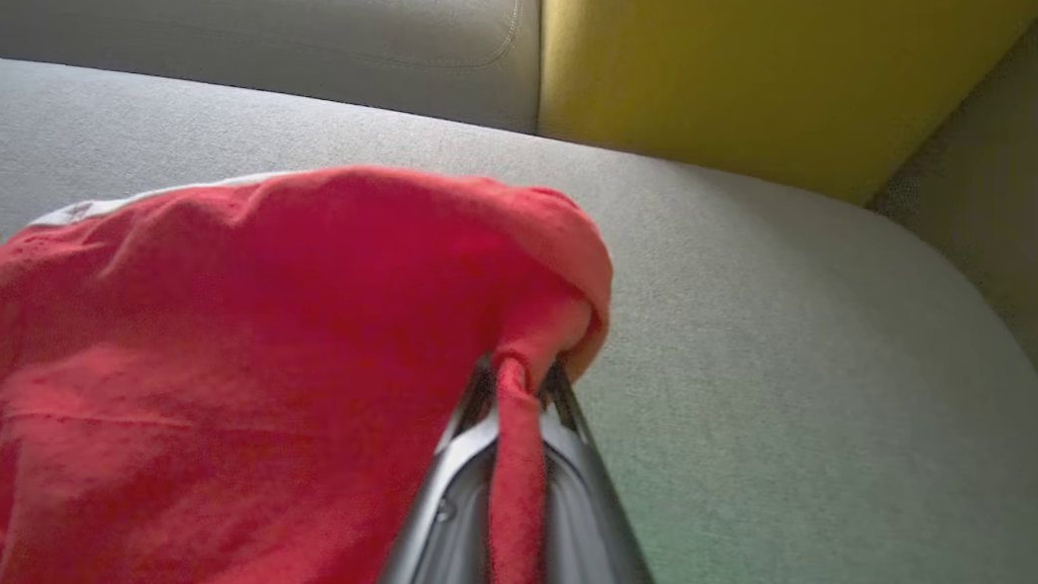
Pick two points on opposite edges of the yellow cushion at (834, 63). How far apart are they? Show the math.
Real size ~ 32.3 cm
Edges: (542, 63), (994, 63)
Apparent size = 994 - 542 = 452 px
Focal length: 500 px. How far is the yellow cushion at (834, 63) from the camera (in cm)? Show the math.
Distance from the camera = focal length * real size / apparent size = 500 * 32.3 / 452 = 35.7 cm
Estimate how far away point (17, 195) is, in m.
0.220
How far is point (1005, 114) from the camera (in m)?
0.328
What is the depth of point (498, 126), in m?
0.473
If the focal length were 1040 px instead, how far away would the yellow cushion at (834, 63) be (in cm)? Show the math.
Distance from the camera = focal length * real size / apparent size = 1040 * 32.3 / 452 = 74.3 cm
